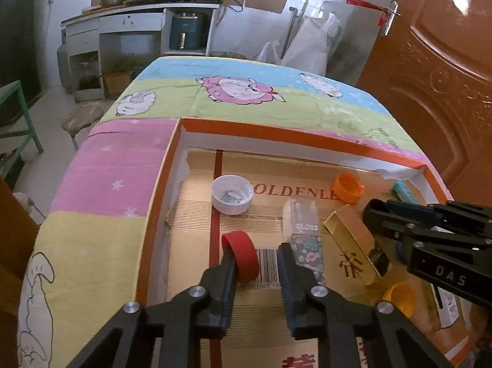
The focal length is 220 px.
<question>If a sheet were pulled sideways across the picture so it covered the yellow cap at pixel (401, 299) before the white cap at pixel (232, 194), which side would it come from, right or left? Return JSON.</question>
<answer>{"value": "right"}</answer>
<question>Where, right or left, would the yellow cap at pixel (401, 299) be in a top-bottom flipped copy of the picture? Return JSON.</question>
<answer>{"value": "right"}</answer>
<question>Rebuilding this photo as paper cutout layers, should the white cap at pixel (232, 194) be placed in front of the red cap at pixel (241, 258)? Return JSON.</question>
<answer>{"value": "no"}</answer>
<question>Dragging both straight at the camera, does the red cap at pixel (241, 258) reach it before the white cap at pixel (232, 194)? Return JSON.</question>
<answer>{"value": "yes"}</answer>
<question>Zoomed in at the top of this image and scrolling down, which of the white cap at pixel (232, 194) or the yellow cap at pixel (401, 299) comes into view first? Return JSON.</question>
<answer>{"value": "the white cap"}</answer>
